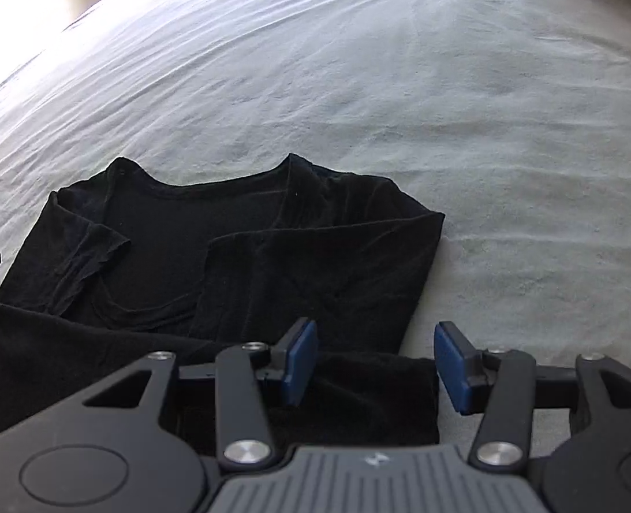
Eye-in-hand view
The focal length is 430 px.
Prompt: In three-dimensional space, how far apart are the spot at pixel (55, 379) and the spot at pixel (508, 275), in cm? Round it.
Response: approx. 28cm

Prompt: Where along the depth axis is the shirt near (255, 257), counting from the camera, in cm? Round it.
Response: approx. 25cm

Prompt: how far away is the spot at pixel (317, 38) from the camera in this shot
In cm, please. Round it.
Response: approx. 48cm

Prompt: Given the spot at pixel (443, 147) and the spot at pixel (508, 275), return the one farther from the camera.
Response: the spot at pixel (443, 147)

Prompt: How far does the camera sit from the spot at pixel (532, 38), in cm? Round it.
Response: approx. 36cm

